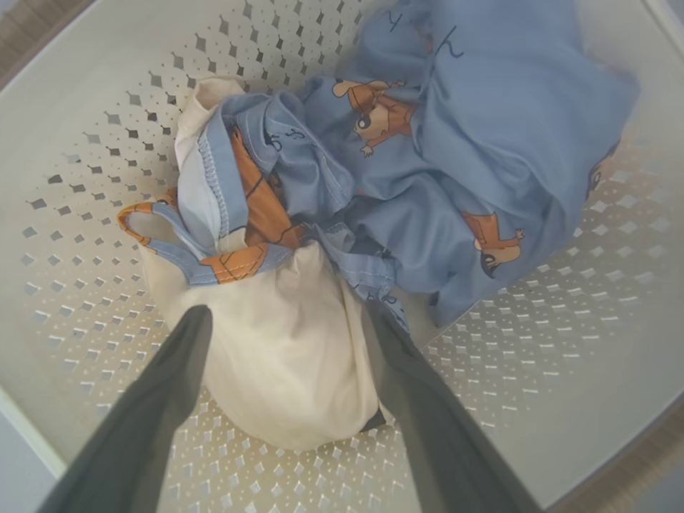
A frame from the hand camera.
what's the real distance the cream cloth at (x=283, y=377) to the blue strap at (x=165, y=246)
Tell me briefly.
Somewhere around 8.7 cm.

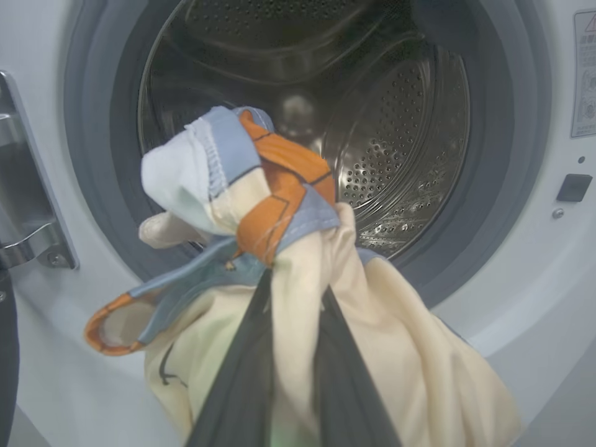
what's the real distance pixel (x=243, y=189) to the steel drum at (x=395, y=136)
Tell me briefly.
Somewhere around 46.2 cm.

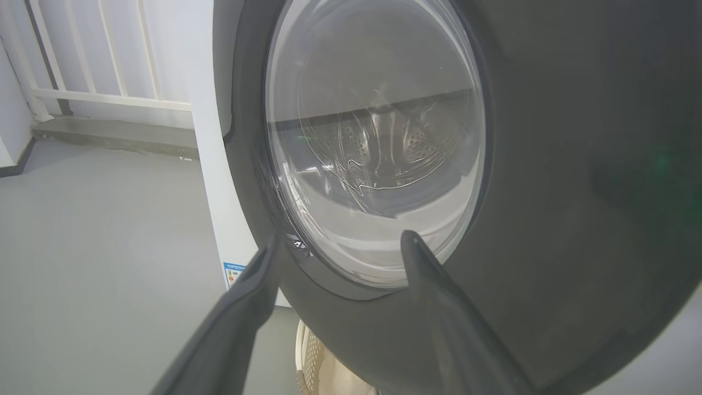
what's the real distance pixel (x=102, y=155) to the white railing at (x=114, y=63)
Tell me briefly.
Somewhere around 41.0 cm.

